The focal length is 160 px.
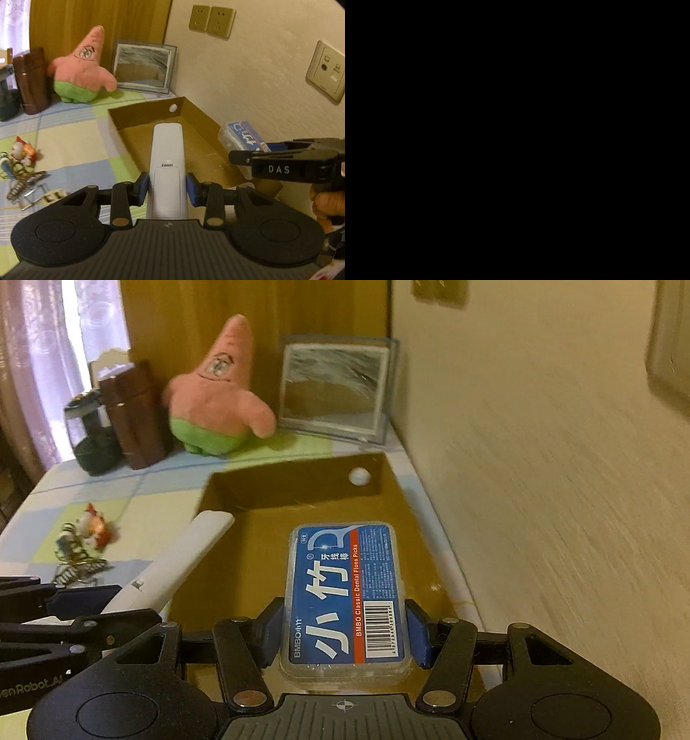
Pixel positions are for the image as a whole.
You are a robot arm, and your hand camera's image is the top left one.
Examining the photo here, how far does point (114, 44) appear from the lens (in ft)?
1.529

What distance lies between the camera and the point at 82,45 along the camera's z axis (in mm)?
381

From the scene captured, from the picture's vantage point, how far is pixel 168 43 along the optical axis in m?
0.539

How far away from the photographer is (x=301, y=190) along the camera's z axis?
0.787 ft

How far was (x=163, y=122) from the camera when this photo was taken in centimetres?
43.2

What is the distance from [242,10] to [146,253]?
442mm

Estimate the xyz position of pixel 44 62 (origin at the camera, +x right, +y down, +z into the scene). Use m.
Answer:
(-0.364, -0.217, 0.331)

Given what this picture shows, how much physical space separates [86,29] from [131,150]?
42.4cm

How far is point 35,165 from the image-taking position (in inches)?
9.91

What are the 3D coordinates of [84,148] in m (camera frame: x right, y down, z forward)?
(-0.183, 0.025, 0.318)

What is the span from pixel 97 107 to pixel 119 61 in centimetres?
18.2

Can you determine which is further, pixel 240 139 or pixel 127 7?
pixel 127 7

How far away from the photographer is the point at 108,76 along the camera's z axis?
1.417 feet

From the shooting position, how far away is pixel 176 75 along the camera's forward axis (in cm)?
55.0

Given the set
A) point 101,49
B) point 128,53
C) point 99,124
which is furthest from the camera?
point 128,53

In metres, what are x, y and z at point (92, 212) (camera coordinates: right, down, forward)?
(-0.038, 0.039, 0.069)

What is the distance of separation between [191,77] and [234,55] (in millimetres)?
172

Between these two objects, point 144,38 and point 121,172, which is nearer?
point 121,172

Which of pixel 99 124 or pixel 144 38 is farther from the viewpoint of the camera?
pixel 144 38

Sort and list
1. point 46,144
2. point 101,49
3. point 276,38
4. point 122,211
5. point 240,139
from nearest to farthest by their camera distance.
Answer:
point 122,211 → point 240,139 → point 276,38 → point 46,144 → point 101,49

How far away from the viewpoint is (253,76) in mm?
305

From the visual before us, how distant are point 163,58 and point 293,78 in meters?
0.402

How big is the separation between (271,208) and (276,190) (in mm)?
254
